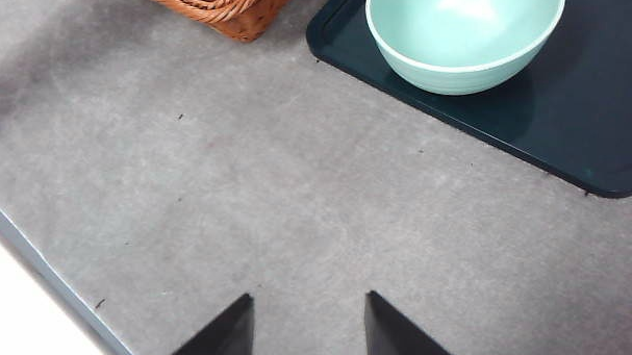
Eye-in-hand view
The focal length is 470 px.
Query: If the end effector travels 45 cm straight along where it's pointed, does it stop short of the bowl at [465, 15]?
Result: nope
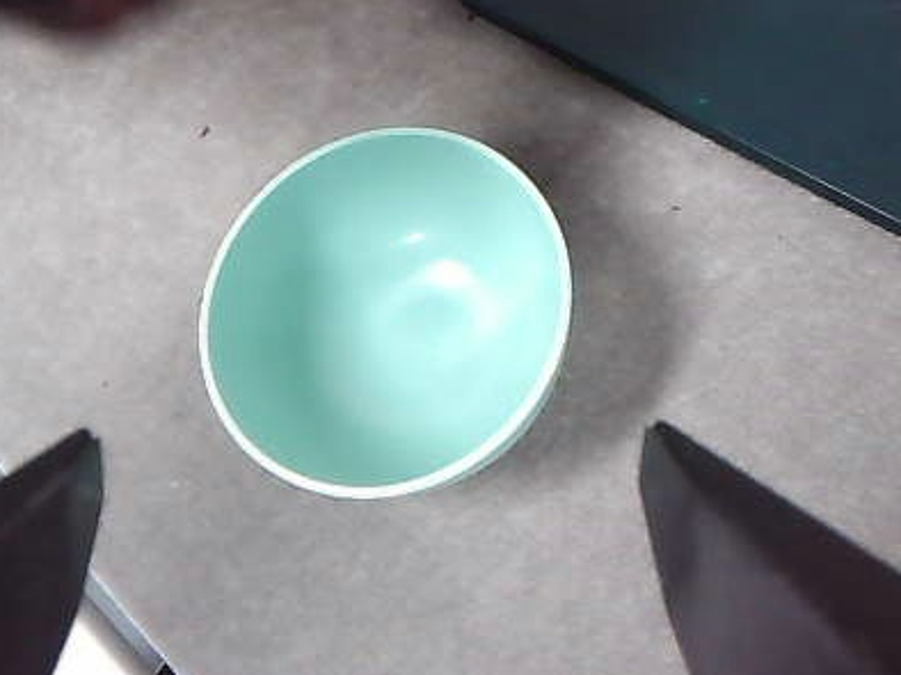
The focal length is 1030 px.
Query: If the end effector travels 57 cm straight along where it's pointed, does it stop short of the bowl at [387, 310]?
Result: nope
